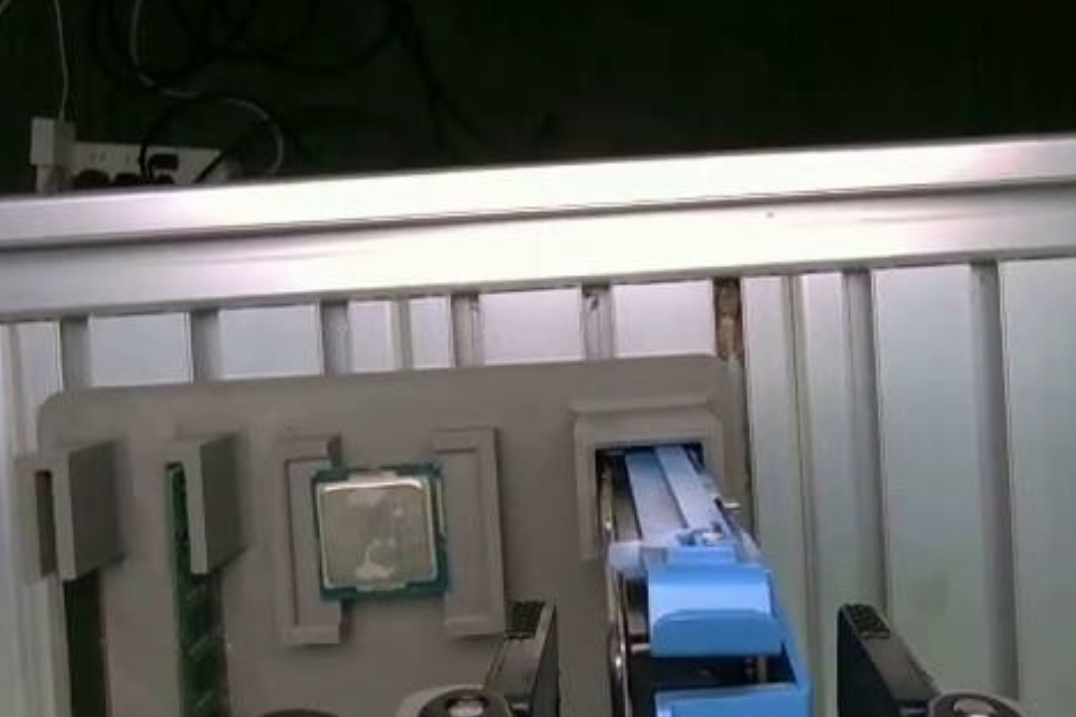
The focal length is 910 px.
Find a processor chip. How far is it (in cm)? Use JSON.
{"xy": [380, 515], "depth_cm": 25.7}
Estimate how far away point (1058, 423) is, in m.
0.284
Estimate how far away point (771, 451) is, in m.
0.281
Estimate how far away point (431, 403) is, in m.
0.269
